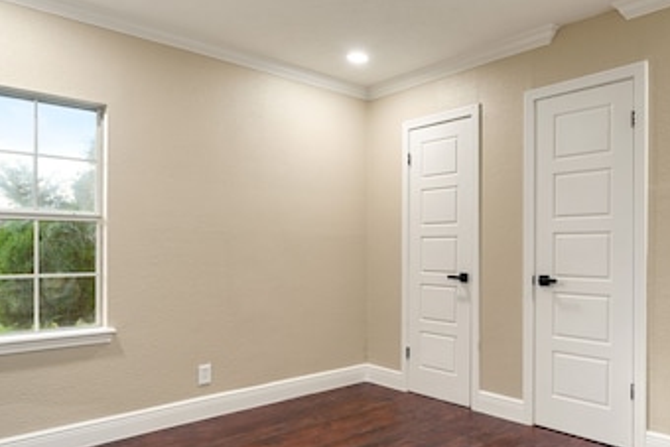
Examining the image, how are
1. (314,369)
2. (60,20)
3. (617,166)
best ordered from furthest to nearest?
(314,369), (60,20), (617,166)

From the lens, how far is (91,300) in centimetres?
358

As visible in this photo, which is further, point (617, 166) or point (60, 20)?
point (60, 20)

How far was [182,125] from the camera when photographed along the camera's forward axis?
3883mm

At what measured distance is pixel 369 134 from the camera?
15.8ft

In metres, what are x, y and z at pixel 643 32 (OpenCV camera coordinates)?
(1.82, -1.13, 2.86)

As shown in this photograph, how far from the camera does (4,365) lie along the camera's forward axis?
3.23 metres

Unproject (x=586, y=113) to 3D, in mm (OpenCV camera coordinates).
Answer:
(1599, -698, 3113)

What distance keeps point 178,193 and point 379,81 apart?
77.6 inches

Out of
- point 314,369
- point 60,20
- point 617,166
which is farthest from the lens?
point 314,369

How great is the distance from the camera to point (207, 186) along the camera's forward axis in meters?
3.95

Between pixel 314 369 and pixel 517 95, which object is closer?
pixel 517 95

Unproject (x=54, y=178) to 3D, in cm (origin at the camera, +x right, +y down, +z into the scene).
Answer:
(-163, -26, 351)

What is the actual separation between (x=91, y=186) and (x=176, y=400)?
1506 mm

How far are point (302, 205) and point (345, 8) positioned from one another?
163 centimetres

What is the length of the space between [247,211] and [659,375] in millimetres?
3015

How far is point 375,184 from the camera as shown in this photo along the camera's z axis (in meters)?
4.71

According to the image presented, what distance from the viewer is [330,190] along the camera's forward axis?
4581mm

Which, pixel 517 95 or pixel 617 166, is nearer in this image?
pixel 617 166

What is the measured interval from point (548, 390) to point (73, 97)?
350cm

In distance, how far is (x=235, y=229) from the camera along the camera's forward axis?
4.05 meters

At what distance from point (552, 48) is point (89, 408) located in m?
3.72

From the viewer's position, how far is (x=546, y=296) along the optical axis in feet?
10.7
